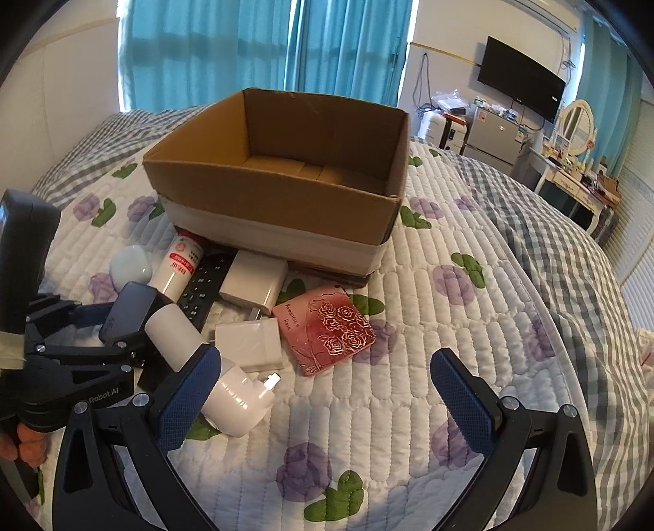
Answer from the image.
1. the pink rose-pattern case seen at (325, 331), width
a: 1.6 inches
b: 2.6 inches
b
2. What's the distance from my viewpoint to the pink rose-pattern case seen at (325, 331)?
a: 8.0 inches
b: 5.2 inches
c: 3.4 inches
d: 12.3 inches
a
